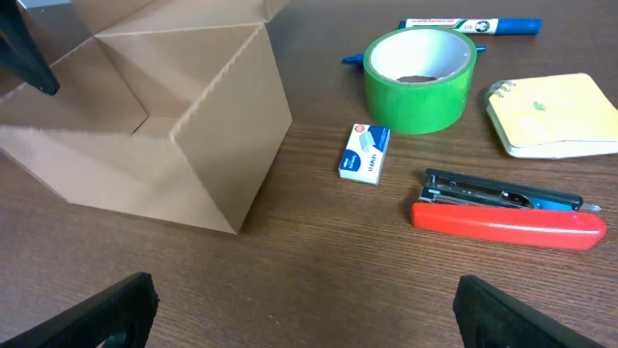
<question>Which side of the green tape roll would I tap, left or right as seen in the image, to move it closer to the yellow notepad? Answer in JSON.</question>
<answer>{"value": "left"}</answer>
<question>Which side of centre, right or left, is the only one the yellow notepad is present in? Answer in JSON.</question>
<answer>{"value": "right"}</answer>
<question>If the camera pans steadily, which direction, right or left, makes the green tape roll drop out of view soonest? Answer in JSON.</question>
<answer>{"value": "left"}</answer>
